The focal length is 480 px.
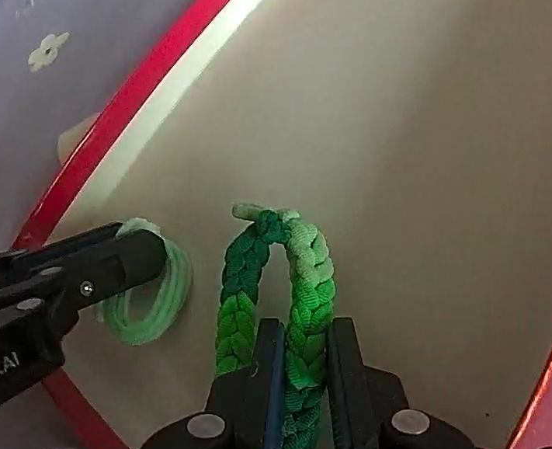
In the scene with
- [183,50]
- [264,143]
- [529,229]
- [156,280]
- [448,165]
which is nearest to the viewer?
[529,229]

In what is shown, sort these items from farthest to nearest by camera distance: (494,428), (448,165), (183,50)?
1. (183,50)
2. (448,165)
3. (494,428)

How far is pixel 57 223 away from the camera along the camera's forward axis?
8.48 inches

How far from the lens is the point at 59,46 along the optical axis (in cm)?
32.8

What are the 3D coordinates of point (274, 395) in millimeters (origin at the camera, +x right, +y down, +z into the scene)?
(-1, 33, 88)

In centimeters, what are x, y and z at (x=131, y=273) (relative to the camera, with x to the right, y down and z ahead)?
(-5.0, 1.7, 16.1)

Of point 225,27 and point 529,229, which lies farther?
point 225,27

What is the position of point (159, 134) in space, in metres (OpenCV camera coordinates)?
(-0.059, -0.045, 0.234)

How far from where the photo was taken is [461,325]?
0.399 ft

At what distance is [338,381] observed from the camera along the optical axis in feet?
0.30

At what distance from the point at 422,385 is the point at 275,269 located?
6.4 centimetres

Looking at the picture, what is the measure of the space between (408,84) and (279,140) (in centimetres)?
5.6

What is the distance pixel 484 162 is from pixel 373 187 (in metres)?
0.04

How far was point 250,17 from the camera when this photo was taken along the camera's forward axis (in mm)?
250

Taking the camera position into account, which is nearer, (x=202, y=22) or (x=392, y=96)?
(x=392, y=96)

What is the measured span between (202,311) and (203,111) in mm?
105

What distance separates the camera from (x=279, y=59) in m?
0.22

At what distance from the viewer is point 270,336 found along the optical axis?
106mm

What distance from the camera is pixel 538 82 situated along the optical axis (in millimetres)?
145

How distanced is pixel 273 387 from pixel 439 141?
105mm

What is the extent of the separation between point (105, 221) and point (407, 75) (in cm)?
15.0

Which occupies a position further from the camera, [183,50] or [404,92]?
[183,50]

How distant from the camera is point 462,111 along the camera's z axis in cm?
15.6
